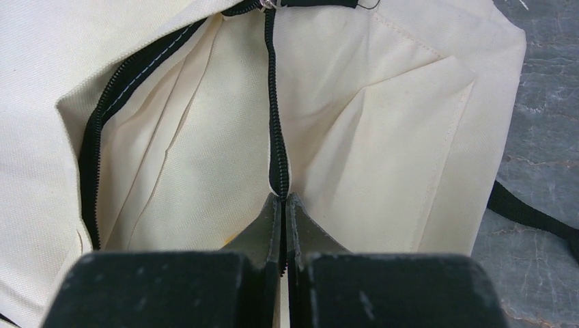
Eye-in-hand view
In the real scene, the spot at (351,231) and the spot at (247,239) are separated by 13 centimeters, point to point.
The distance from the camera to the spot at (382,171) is 21 centimeters.
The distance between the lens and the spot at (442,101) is 21 centimeters.
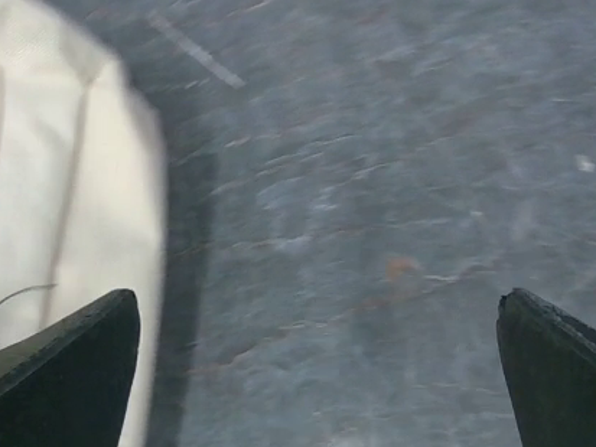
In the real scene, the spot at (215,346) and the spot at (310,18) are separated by 19 centimeters, point to point.
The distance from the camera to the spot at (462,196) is 34 centimeters.
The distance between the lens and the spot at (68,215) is 29 centimeters.
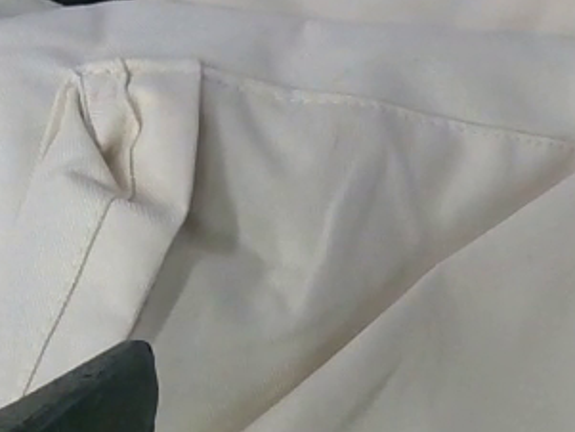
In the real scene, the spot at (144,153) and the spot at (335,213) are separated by 5 centimeters, point to point.
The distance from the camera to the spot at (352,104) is 23 centimeters.
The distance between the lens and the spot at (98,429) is 12 centimeters.
